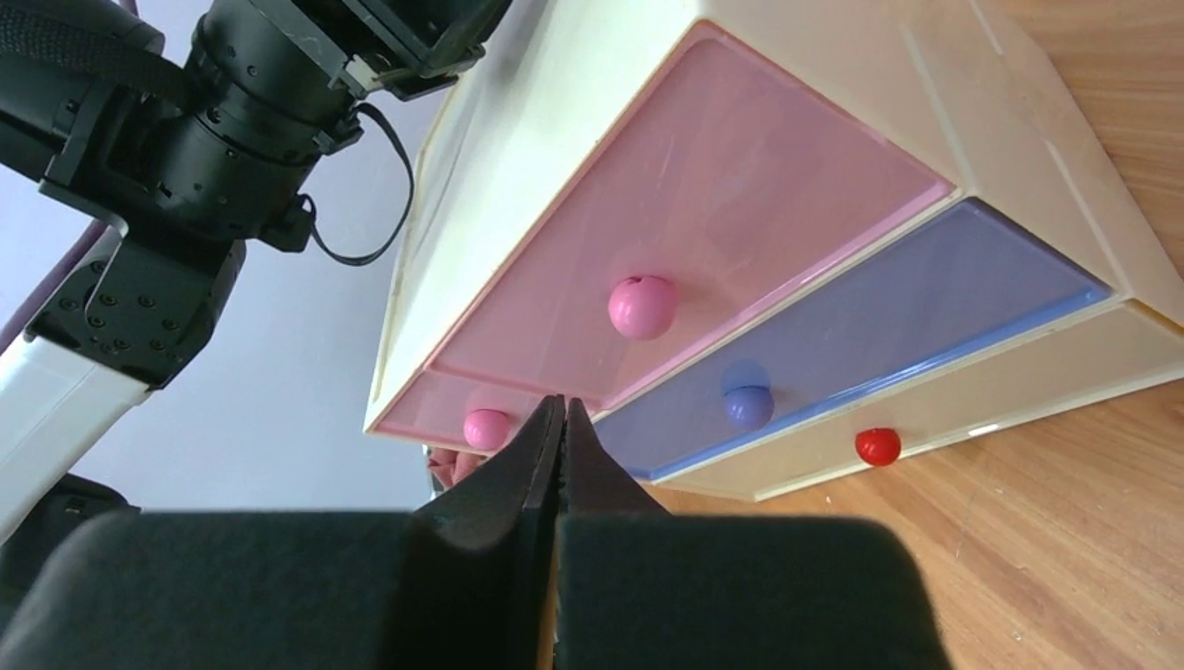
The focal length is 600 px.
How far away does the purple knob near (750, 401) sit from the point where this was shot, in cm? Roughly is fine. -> Around 23 centimeters.
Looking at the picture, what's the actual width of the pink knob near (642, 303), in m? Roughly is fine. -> Around 0.02 meters.
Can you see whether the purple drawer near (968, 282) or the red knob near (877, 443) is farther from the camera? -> The red knob.
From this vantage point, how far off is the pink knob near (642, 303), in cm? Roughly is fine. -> Around 16 centimeters.
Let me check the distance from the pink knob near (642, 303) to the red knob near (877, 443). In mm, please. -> Around 161 millimeters.
